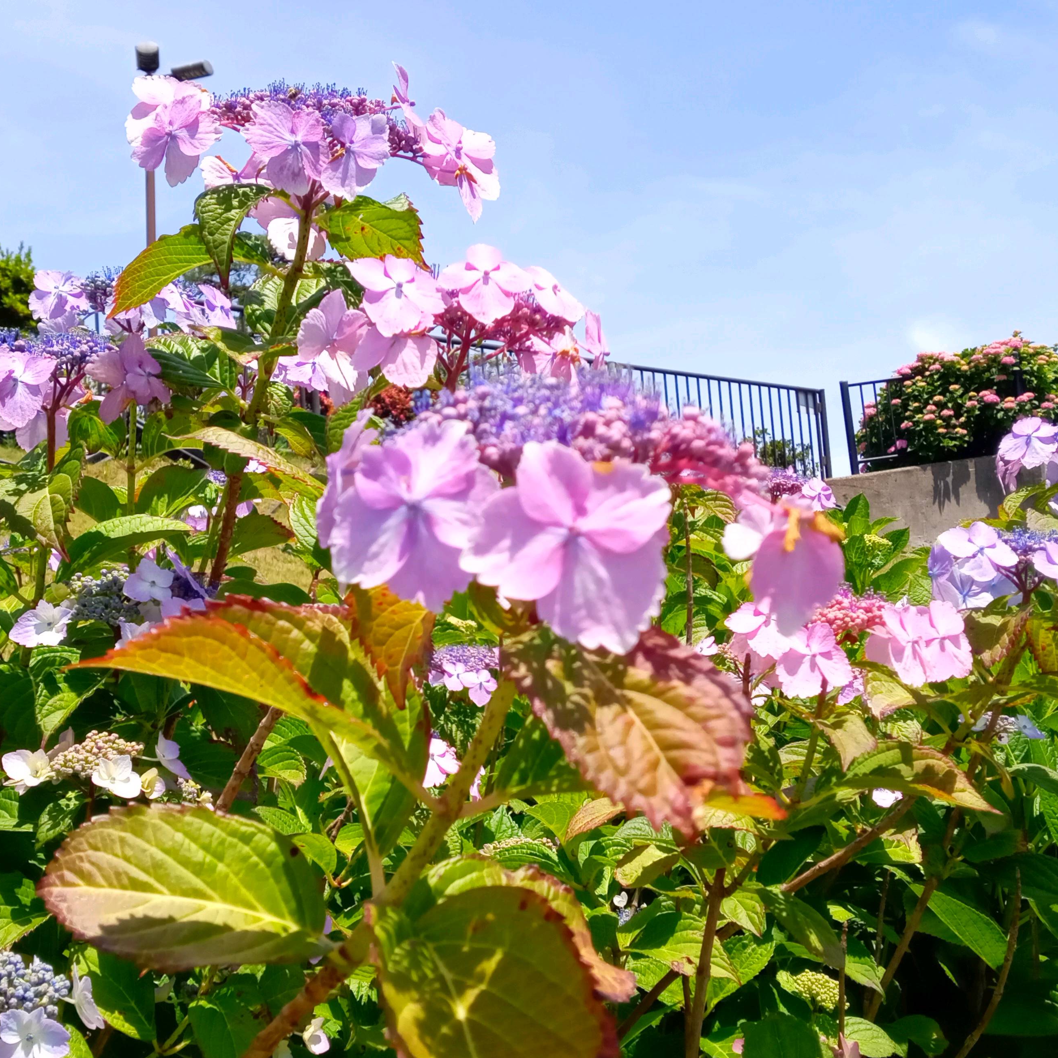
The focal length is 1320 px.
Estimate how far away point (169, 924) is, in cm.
40.0
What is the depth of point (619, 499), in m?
0.37
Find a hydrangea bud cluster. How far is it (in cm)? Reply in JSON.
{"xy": [307, 136], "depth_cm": 58.4}
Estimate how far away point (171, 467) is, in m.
0.63
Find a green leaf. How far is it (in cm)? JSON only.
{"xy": [187, 889], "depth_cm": 40.9}
